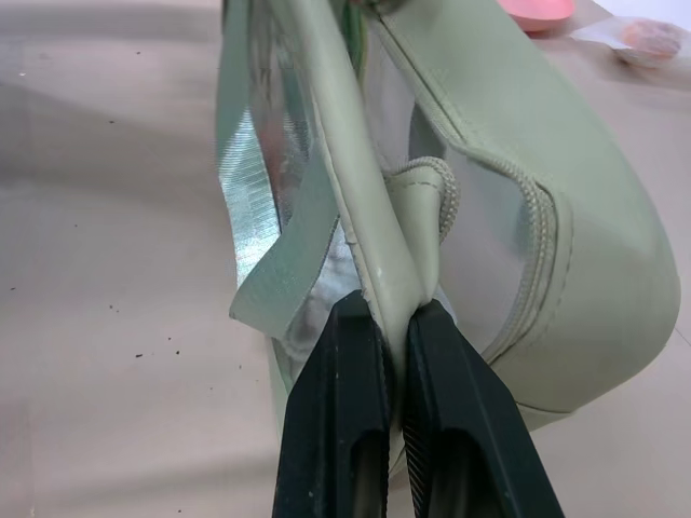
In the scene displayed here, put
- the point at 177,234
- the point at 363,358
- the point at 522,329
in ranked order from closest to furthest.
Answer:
the point at 363,358, the point at 522,329, the point at 177,234

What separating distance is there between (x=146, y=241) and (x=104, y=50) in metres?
0.213

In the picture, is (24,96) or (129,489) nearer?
(129,489)

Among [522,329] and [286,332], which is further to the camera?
[286,332]

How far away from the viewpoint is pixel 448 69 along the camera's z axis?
0.113 metres

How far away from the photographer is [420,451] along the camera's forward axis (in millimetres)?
65

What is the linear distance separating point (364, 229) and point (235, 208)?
11.2cm

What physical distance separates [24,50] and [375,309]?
1.317 feet

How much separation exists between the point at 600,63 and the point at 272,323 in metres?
0.550

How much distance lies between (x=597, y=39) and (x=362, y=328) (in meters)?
0.606

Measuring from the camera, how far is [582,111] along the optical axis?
0.400 ft

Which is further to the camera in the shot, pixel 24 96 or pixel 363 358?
pixel 24 96

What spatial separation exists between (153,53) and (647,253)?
1.281 feet

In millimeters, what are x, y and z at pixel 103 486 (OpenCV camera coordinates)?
(-97, 93, 172)

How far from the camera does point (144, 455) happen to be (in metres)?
0.181

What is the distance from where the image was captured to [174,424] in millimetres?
190

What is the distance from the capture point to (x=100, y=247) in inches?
9.37

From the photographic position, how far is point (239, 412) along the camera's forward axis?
0.198 metres

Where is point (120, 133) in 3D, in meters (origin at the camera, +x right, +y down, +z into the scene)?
(-0.155, -0.089, 0.297)

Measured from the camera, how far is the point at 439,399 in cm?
6.2

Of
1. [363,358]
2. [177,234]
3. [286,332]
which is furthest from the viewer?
[177,234]

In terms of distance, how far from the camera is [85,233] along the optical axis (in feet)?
0.793

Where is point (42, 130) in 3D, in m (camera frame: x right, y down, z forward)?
(-0.203, -0.088, 0.286)
